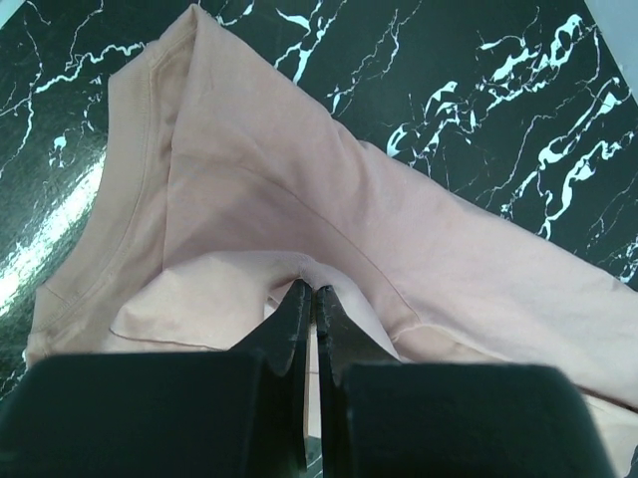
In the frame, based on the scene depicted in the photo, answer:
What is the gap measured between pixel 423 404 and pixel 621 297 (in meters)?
0.488

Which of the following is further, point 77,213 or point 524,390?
point 77,213

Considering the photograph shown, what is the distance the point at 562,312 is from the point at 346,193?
0.267 metres

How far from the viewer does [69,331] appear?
0.251 meters

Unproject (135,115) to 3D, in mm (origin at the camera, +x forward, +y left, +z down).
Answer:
(228, 110, -76)

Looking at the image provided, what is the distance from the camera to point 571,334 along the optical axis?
0.388 meters

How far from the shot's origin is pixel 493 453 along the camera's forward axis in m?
0.030

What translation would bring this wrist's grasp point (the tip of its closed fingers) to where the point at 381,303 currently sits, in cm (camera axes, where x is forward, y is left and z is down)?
(15.7, -5.0, 2.8)

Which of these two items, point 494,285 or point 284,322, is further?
point 494,285

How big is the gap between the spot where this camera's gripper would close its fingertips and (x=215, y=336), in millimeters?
139

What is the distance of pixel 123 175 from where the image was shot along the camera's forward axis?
0.238 meters

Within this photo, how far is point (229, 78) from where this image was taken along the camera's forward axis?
0.234m

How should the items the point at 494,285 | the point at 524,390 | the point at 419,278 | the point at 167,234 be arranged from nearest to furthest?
the point at 524,390 < the point at 167,234 < the point at 419,278 < the point at 494,285

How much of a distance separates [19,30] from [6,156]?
0.226 feet

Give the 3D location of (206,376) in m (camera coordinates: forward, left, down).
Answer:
(0.033, 0.010, 0.012)

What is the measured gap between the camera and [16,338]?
0.800 feet

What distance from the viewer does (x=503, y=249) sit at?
34.3 centimetres

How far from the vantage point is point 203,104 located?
0.232m

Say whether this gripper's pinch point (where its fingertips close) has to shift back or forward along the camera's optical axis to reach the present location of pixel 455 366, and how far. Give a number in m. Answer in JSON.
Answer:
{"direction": "back", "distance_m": 0.115}

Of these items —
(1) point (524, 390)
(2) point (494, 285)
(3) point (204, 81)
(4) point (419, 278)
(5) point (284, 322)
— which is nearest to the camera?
(1) point (524, 390)

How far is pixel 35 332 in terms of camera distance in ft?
0.800

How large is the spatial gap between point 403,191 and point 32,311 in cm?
26.1

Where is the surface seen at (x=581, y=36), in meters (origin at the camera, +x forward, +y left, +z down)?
(0.318, -0.216, -0.171)

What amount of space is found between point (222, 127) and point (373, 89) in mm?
112

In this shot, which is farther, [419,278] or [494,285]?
[494,285]

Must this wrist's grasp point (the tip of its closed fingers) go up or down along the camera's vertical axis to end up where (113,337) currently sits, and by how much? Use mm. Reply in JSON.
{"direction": "down", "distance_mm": 44}

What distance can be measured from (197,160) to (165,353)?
22.7 cm
